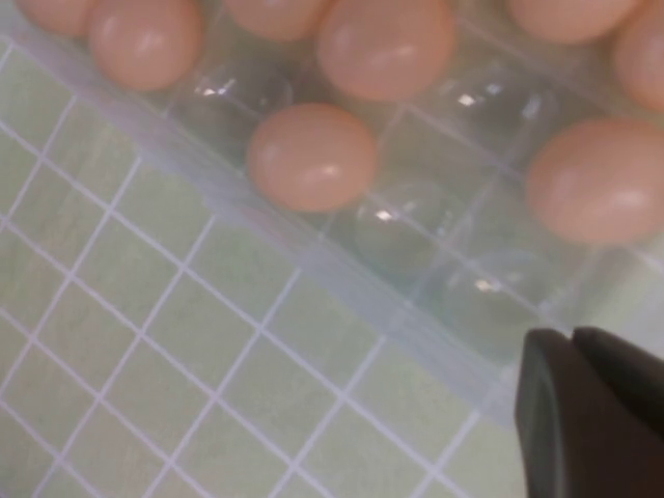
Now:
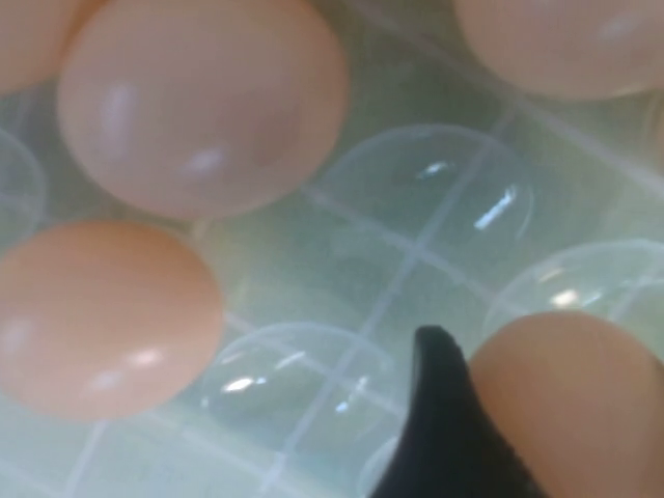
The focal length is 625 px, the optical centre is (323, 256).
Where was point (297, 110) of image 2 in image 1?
[449, 33]
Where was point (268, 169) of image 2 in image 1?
[431, 60]
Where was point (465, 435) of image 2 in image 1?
on the gripper
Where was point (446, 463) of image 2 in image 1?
on the gripper
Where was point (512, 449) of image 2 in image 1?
on the gripper
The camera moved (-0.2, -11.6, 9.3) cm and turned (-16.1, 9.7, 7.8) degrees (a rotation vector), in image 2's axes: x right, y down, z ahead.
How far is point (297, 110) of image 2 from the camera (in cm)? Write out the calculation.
In image 1: (449, 33)
Lens distortion: small
Without the rotation = (449, 33) rotated by (16.1, -9.7, -7.8) degrees = (304, -198)
Disparity in y = -198 - 110 = -308 px
Pixels from centre = -198 - 256 = -454 px
Depth = (focal length * move down - pixels from centre * move ahead) / disparity = (625 * (-11.6) - (-454) * 9.3) / (-308) = (-7250 - (-4222.2)) / (-308) = -3027.8 / (-308) = 9.8 cm
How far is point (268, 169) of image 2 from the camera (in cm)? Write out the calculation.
In image 1: (431, 60)
Lens distortion: small
Without the rotation = (431, 60) rotated by (16.1, -9.7, -7.8) degrees = (287, -161)
Disparity in y = -161 - 169 = -330 px
Pixels from centre = -161 - 256 = -417 px
Depth = (focal length * move down - pixels from centre * move ahead) / disparity = (625 * (-11.6) - (-417) * 9.3) / (-330) = (-7250 - (-3878.1)) / (-330) = -3371.9 / (-330) = 10.2 cm
